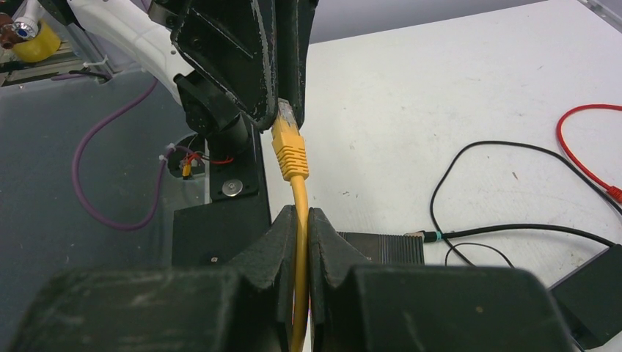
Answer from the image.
camera depth of the spot at x=103, y=242 (centimeters) = 43.5
depth of the spot at x=199, y=317 (centimeters) = 3.1
the spot at x=103, y=242 ↔ the spot at x=529, y=38 distance (centimeters) = 81.6
